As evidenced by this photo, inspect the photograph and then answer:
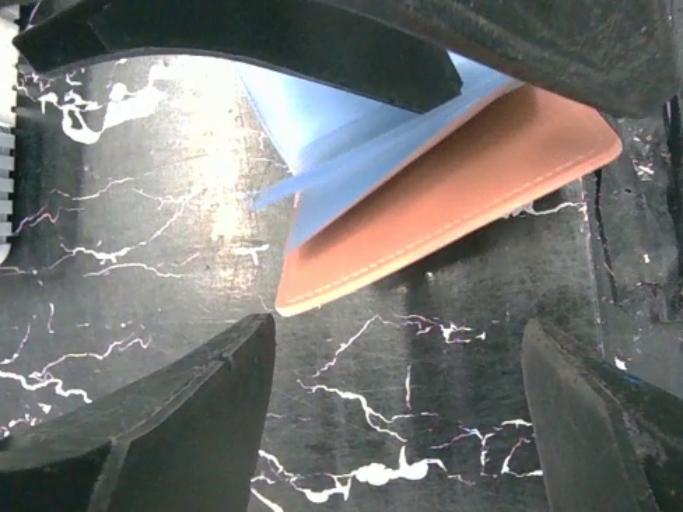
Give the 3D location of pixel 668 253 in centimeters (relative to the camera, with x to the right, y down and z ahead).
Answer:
(11.8, -0.1, 20.8)

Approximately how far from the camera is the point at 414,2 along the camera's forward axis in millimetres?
81

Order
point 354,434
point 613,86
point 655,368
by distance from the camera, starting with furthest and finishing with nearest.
point 354,434
point 655,368
point 613,86

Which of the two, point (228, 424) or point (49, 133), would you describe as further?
point (49, 133)

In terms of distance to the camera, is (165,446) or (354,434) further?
(354,434)

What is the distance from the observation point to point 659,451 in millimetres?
68

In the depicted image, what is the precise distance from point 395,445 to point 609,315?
0.311 feet

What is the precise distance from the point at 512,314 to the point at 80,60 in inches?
6.24

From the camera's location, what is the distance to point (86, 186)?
276 millimetres

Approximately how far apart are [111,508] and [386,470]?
0.178m

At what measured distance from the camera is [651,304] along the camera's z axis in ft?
0.685

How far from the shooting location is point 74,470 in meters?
0.064

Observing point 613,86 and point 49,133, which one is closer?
point 613,86

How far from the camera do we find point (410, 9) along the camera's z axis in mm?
83

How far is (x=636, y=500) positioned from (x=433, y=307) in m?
0.155

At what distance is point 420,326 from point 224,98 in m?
0.123

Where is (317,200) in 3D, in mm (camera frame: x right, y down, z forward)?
(-7, -18, 199)

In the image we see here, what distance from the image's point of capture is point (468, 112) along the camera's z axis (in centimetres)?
16.4

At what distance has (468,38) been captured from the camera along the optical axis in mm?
88

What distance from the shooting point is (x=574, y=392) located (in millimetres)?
101

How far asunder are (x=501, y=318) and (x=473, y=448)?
0.166 feet

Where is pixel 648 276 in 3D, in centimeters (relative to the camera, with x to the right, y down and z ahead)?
(11.2, 0.7, 20.9)

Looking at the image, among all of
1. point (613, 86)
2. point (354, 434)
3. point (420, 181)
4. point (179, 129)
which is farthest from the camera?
point (179, 129)
